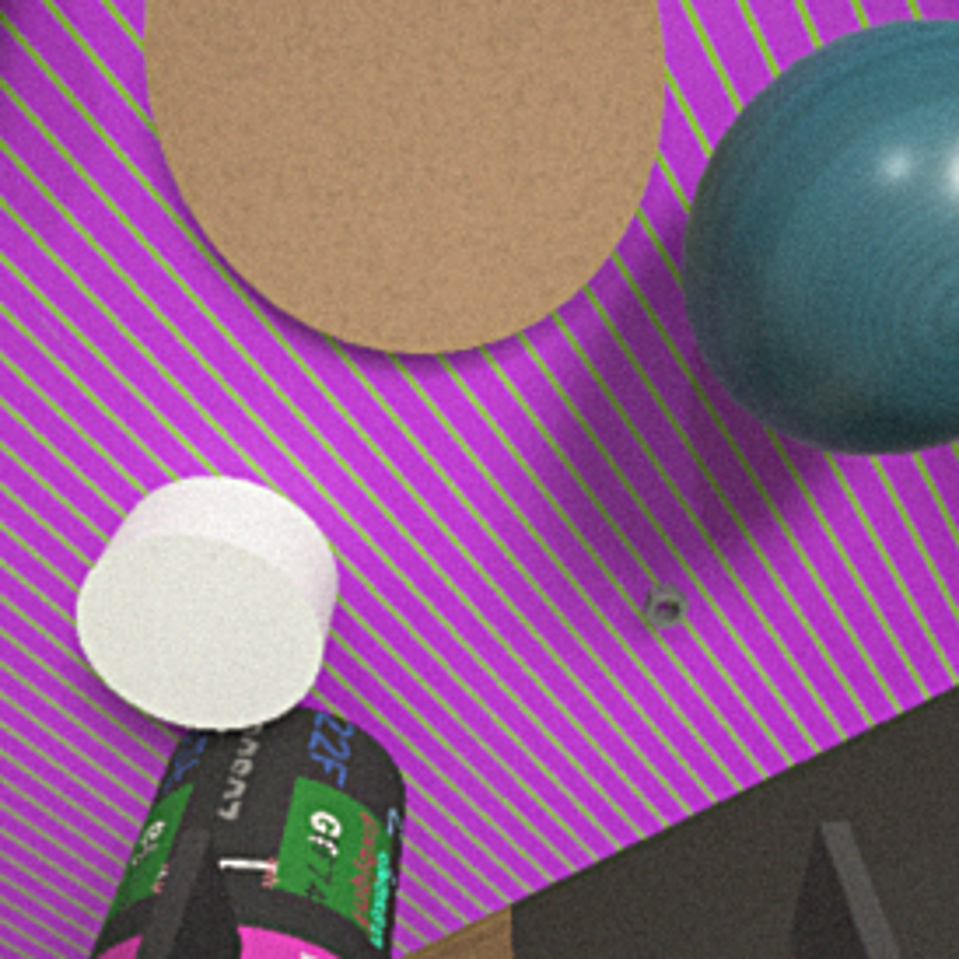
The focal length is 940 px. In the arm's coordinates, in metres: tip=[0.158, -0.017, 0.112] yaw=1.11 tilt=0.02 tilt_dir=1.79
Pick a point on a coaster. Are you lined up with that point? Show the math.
Coaster: at (407, 120)
Going straight down, the gripper lands at: (501, 444)
Gap right in the image ≈ -0.016 m
Gap up in the image ≈ 0.064 m
Image right, in the arm's axes = (cos(yaw), sin(yaw)) = (cos(1.11), sin(1.11)) = (0.445, 0.896)
Image up, in the arm's axes = (-sin(yaw), cos(yaw)) = (-0.896, 0.445)
Move = gap right * image right + gap up * image up = -0.016 * (0.445, 0.896) + 0.064 * (-0.896, 0.445) = (-0.064, 0.014) m
New position = tip + move = (0.158, -0.017) + (-0.064, 0.014) = (0.094, -0.003) m
Distance to move = sqrt((-0.064)^2 + 0.014^2) = 0.066 m
Lined up (within 0.02 m)? 0.066 >= 0.02, so no
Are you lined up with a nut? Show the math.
Nut: at (666, 614)
Going straight down, the gripper lands at: (501, 444)
Gap right in the image ≈ 0.041 m
Gap up in the image ≈ -0.046 m
Image right, in the arm's axes = (cos(yaw), sin(yaw)) = (cos(1.11), sin(1.11)) = (0.445, 0.896)
Image up, in the arm's axes = (-sin(yaw), cos(yaw)) = (-0.896, 0.445)
Move = gap right * image right + gap up * image up = 0.041 * (0.445, 0.896) + (-0.046) * (-0.896, 0.445) = (0.059, 0.016) m
New position = tip + move = (0.158, -0.017) + (0.059, 0.016) = (0.217, -0.001) m
Distance to move = sqrt(0.059^2 + 0.016^2) = 0.061 m
Lined up (within 0.02 m)? 0.061 >= 0.02, so no
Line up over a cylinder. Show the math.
Cylinder: at (211, 603)
Going straight down, the gripper lands at: (501, 444)
Gap right in the image ≈ -0.062 m
Gap up in the image ≈ -0.024 m
Image right, in the arm's axes = (cos(yaw), sin(yaw)) = (cos(1.11), sin(1.11)) = (0.445, 0.896)
Image up, in the arm's axes = (-sin(yaw), cos(yaw)) = (-0.896, 0.445)
Move = gap right * image right + gap up * image up = -0.062 * (0.445, 0.896) + (-0.024) * (-0.896, 0.445) = (-0.006, -0.066) m
New position = tip + move = (0.158, -0.017) + (-0.006, -0.066) = (0.152, -0.083) m
Distance to move = sqrt((-0.006)^2 + (-0.066)^2) = 0.066 m
Already lined up (within 0.02 m)? 0.066 >= 0.02, so no
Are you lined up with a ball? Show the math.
Ball: at (901, 236)
Going straight down, the gripper lands at: (501, 444)
Gap right in the image ≈ 0.053 m
Gap up in the image ≈ 0.058 m
Image right, in the arm's axes = (cos(yaw), sin(yaw)) = (cos(1.11), sin(1.11)) = (0.445, 0.896)
Image up, in the arm's axes = (-sin(yaw), cos(yaw)) = (-0.896, 0.445)
Move = gap right * image right + gap up * image up = 0.053 * (0.445, 0.896) + 0.058 * (-0.896, 0.445) = (-0.028, 0.073) m
New position = tip + move = (0.158, -0.017) + (-0.028, 0.073) = (0.130, 0.056) m
Distance to move = sqrt((-0.028)^2 + 0.073^2) = 0.078 m
Lined up (within 0.02 m)? 0.078 >= 0.02, so no
